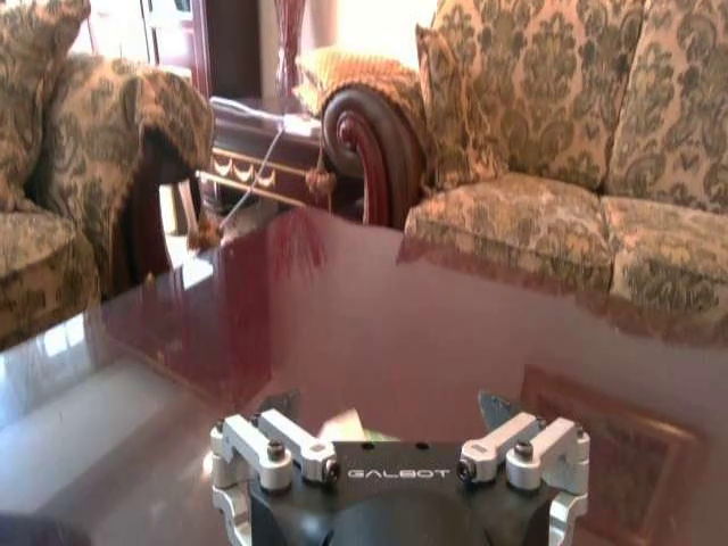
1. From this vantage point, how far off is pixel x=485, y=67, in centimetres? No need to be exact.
The estimated depth of pixel x=485, y=67 from the camera is 144 cm.
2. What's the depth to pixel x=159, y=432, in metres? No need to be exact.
Along the camera's viewing axis, pixel x=159, y=432 is 0.29 m out.
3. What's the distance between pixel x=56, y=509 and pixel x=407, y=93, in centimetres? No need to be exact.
Pixel x=407, y=93 lies at a distance from pixel x=56, y=509 of about 112 cm.
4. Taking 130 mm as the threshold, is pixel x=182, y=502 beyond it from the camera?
yes
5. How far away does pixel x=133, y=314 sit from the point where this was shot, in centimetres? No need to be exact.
The depth of pixel x=133, y=314 is 41 cm.
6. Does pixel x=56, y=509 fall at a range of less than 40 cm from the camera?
yes
